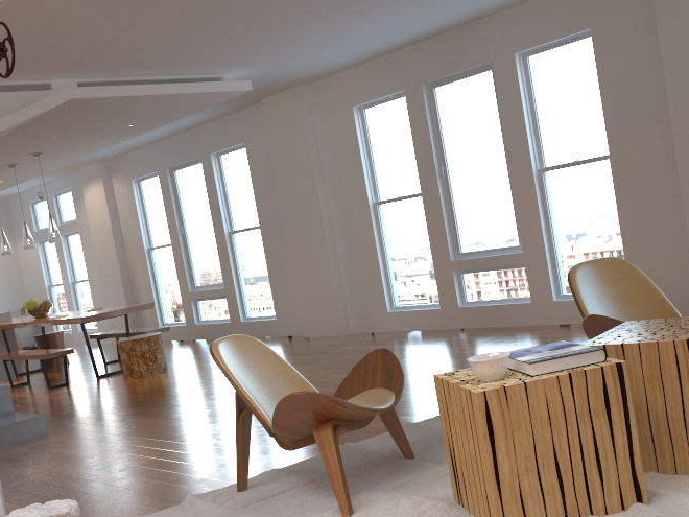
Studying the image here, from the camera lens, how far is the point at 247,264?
11421mm

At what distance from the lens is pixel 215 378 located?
27.3 feet

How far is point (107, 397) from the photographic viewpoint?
27.2 ft

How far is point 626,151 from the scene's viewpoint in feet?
24.1

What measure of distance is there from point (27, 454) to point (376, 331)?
14.5 ft

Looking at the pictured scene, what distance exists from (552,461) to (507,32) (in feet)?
18.1

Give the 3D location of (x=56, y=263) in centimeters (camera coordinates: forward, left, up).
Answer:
(1561, 491, -9)

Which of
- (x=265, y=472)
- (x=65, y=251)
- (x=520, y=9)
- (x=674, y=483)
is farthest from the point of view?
(x=65, y=251)

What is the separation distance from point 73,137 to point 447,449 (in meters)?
6.89

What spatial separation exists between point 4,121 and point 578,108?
4.55 m

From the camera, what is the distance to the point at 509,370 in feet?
11.2

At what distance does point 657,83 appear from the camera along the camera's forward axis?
707cm

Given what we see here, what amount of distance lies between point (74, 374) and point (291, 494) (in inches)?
286

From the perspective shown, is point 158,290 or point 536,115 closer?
point 536,115

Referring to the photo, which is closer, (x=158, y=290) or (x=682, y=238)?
(x=682, y=238)

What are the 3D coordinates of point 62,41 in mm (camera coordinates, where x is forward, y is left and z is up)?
(6242, 1905, 1463)

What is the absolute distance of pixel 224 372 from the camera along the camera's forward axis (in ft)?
13.1

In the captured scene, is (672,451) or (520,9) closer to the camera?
(672,451)

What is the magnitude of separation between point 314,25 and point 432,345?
2.87 m

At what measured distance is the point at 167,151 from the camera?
12.2m

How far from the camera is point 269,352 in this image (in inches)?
173

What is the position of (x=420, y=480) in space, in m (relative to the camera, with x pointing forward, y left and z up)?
(3.97, -0.33, -0.96)

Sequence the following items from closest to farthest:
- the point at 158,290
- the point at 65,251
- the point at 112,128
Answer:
the point at 112,128
the point at 158,290
the point at 65,251
